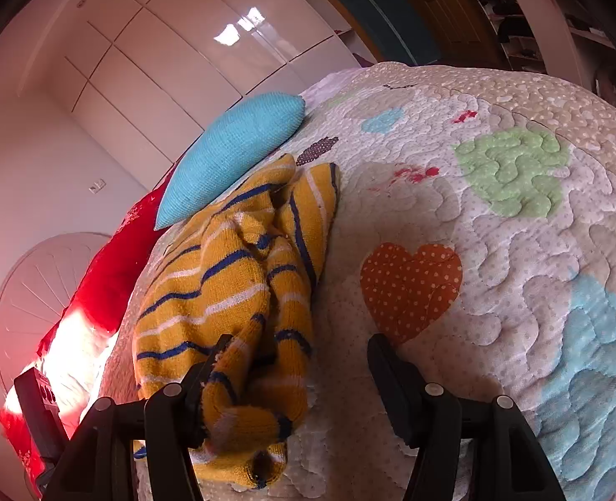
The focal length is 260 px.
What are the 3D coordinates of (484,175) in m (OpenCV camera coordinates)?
(0.104, -0.047, 0.121)

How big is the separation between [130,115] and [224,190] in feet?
6.67

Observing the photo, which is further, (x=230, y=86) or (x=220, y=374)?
(x=230, y=86)

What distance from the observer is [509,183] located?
105mm

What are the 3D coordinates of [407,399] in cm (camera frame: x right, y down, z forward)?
(3.1, 4.6, 6.6)

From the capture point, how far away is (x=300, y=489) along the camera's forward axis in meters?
0.08

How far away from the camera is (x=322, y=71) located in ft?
5.18

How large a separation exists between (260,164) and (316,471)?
0.51 meters

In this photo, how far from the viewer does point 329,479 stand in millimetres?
74

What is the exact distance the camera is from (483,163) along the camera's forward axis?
125 mm

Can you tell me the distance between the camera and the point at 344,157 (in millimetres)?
254

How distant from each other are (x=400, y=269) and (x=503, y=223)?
0.06 meters

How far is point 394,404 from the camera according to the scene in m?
0.07

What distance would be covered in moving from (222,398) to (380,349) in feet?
0.20

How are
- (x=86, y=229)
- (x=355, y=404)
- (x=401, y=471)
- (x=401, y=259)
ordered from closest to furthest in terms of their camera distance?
(x=401, y=471)
(x=355, y=404)
(x=401, y=259)
(x=86, y=229)

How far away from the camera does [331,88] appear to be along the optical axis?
704 mm

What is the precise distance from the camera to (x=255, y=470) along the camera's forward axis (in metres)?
0.08

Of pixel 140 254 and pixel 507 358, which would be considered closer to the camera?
pixel 507 358

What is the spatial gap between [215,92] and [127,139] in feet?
3.09

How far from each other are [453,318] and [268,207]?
0.14m

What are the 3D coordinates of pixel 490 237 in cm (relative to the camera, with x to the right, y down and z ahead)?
(8.6, -0.8, 9.9)

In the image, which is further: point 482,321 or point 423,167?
point 423,167

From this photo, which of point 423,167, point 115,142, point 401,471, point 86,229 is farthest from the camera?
point 115,142
